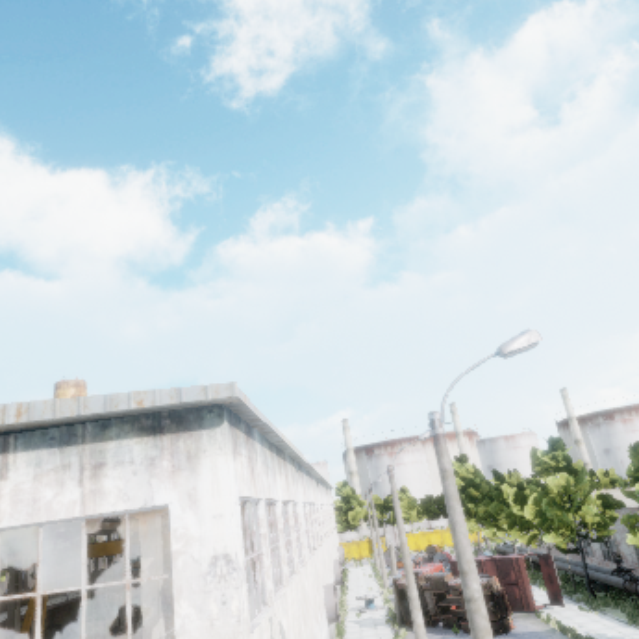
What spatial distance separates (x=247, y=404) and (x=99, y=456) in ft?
11.0

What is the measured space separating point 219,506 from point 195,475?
0.81 m

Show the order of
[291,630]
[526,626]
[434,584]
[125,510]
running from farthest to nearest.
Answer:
[434,584], [526,626], [291,630], [125,510]

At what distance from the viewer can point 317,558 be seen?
35524mm

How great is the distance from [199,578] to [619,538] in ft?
141

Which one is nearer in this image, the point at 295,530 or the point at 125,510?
the point at 125,510

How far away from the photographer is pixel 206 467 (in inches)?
499

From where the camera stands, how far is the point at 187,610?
39.1ft

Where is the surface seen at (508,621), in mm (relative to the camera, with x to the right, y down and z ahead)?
(10183, 16421, 34908)

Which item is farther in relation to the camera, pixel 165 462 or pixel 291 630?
pixel 291 630

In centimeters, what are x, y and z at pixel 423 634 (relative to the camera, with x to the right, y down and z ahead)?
(416, 1293, 2621)

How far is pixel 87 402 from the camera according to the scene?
41.1 feet

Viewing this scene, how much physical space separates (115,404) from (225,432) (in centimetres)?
237

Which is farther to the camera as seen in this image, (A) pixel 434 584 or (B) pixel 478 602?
(A) pixel 434 584

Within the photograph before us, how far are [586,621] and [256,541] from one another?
27237mm

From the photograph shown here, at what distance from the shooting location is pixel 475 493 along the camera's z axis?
6650 cm

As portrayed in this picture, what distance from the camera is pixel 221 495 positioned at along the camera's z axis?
12498 mm

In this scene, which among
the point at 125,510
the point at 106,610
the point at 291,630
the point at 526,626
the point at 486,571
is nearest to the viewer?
the point at 125,510

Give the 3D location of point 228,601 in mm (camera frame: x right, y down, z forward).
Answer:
(-1807, 5393, 11945)

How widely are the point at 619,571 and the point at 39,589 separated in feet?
132

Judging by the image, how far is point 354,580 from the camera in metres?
68.6

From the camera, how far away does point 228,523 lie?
12.3 metres

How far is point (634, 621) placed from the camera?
3359cm
